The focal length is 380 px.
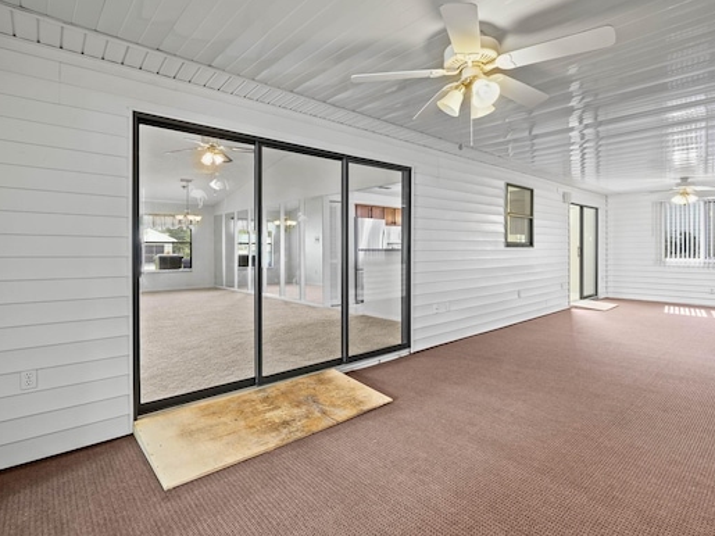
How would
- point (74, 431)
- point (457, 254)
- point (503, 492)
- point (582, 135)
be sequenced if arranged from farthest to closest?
point (457, 254), point (582, 135), point (74, 431), point (503, 492)

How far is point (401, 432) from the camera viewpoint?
281 centimetres

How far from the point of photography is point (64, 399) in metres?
2.54

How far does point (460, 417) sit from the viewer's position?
121 inches

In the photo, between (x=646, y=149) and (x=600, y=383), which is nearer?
(x=600, y=383)

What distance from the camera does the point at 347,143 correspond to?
13.3 feet

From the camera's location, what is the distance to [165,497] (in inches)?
83.5

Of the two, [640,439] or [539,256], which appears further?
[539,256]

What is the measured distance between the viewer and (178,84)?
2.93 m

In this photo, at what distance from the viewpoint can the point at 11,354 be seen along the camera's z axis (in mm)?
2363

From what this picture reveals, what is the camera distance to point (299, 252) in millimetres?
8135

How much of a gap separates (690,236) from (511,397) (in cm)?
830

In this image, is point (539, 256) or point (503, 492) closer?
point (503, 492)

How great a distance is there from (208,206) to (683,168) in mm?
8754

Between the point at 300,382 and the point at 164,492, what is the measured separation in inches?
61.2

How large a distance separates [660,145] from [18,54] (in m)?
6.51

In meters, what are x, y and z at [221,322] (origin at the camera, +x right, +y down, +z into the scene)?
(-2.14, 0.84, 6.05)

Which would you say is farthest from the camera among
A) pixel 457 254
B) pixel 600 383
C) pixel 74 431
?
pixel 457 254

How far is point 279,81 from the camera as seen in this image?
304 centimetres

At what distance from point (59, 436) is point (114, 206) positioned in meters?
1.55

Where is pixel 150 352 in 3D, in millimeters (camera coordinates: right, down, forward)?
(-2349, 941, 4393)

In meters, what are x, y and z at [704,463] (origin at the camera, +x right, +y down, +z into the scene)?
(2.14, 1.19, 2.41)

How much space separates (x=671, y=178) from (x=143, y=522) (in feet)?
30.2
